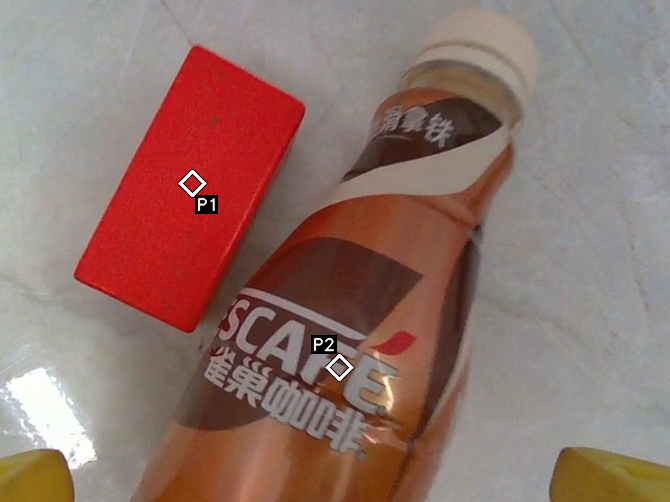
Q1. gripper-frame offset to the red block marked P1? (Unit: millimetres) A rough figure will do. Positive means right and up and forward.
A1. [-26, +48, +37]

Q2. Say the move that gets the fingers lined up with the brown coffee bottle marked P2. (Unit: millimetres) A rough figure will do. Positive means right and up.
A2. [+5, +22]

